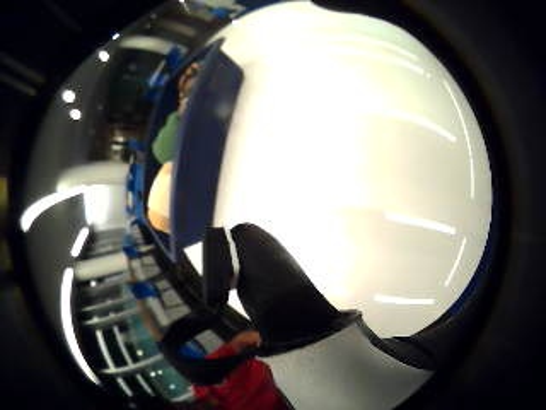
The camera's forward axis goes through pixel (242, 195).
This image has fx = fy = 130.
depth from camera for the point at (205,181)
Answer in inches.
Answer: ~8.7 inches
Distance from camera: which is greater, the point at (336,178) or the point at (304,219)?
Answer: the point at (304,219)
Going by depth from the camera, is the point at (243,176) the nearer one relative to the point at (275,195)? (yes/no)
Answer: no
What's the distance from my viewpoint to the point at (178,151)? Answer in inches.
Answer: ~6.4 inches
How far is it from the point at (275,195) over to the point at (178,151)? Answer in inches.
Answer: ~5.9 inches
